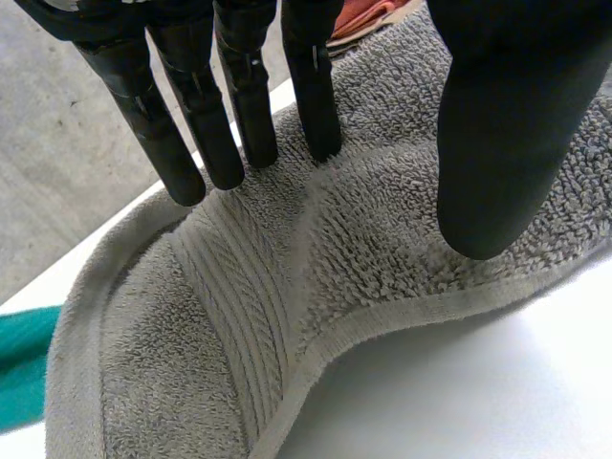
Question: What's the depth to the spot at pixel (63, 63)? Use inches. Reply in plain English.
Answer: Measured from the camera, the spot at pixel (63, 63) is 22.1 in away.

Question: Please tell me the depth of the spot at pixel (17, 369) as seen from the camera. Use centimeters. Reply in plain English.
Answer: Relative to the camera, the spot at pixel (17, 369) sits at a depth of 22.8 cm.

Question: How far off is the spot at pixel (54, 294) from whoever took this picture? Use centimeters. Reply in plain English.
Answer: The spot at pixel (54, 294) lies at roughly 39.4 cm from the camera.

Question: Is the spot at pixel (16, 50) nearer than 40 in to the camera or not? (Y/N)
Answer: Y.

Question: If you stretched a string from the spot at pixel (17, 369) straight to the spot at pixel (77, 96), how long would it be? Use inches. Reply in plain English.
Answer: Between the spot at pixel (17, 369) and the spot at pixel (77, 96), the distance is 19.2 in.

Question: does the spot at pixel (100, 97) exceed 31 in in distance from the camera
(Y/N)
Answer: N.

